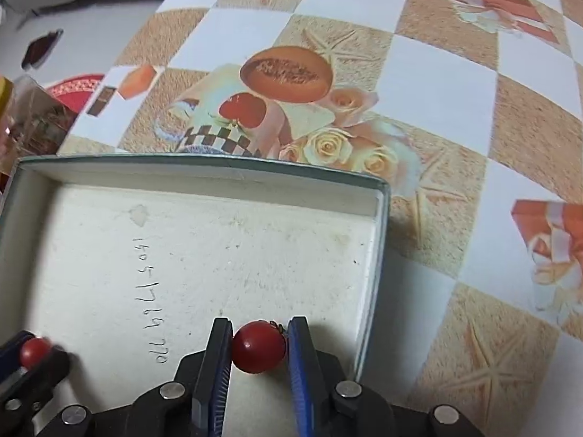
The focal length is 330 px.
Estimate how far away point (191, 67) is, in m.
0.181
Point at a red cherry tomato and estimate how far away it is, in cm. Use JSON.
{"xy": [258, 347], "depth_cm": 11.2}
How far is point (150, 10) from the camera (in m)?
1.042
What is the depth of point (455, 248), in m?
0.123
